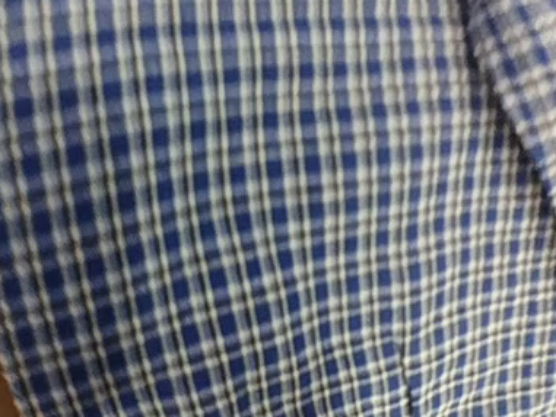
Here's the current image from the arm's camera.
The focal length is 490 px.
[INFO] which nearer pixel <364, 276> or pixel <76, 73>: pixel <76, 73>
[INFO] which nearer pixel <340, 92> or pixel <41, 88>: pixel <41, 88>
